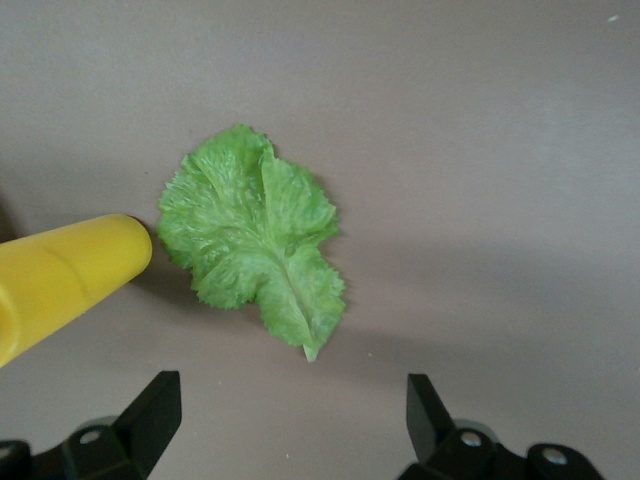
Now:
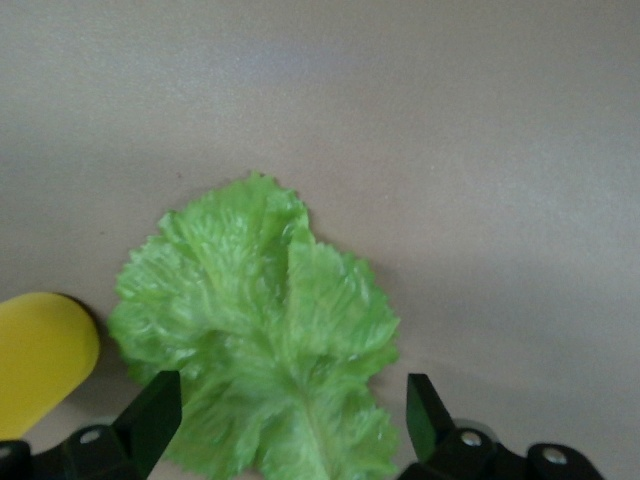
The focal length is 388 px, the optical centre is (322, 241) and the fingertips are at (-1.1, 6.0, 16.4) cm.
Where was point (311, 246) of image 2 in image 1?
[273, 162]
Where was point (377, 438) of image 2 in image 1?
[332, 288]
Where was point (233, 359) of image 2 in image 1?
[236, 243]
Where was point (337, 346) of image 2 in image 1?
[297, 224]
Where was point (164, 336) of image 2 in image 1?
[192, 232]
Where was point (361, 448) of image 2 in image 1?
[322, 295]
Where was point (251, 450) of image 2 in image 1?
[250, 292]
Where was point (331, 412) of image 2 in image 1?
[300, 271]
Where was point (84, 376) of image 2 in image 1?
[145, 263]
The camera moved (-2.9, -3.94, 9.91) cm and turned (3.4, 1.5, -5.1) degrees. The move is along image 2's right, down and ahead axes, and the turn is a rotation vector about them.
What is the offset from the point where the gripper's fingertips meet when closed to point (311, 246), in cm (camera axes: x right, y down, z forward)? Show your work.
Match in image 1: (273, 162)
Lens distortion: small
Corrected for the turn = (273, 162) rotated by (-3.4, -1.5, 5.1) degrees = (269, 181)
Shift in y = 181 - 246 = -65 px
Pixels from centre = 181 - 241 = -60 px
Depth = (focal length · move down - pixels from centre · move ahead) / shift = (388 · (-3.94) - (-60) · 9.91) / (-65) = (-1528.72 - (-594.6)) / (-65) = -934.12 / (-65) = 14.4 cm
Right of the camera = (x - centre x) · depth / focal length = (311 - 322) · 14.4 / 388 = -0.4 cm
Down from the camera = (y - centre y) · depth / focal length = (246 - 241) · 14.4 / 388 = 0.2 cm
From the fingertips = (right, down, depth) - fingertips = (-0.4, 0.2, 14.4) - (-1.1, 6.0, 16.4) = (0.7, -5.8, -2.0) cm
Would the fingertips close on that exact spot? no
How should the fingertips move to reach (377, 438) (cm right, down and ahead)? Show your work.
Match in image 1: (332, 288)
Lens distortion: small
Corrected for the turn = (332, 288) rotated by (-3.4, -1.5, 5.1) degrees = (317, 312)
Shift in y = 312 - 438 = -126 px
Pixels from centre = 312 - 241 = 71 px
Depth = (focal length · move down - pixels from centre · move ahead) / shift = (388 · (-3.94) - 71 · 9.91) / (-126) = (-1528.72 - 703.61) / (-126) = -2232.33 / (-126) = 17.7 cm
Right of the camera = (x - centre x) · depth / focal length = (377 - 322) · 17.7 / 388 = 2.5 cm
Down from the camera = (y - centre y) · depth / focal length = (438 - 241) · 17.7 / 388 = 9.0 cm
From the fingertips = (right, down, depth) - fingertips = (2.5, 9.0, 17.7) - (-1.1, 6.0, 16.4) = (3.6, 3.0, 1.3) cm
Would the fingertips close on that exact spot? no
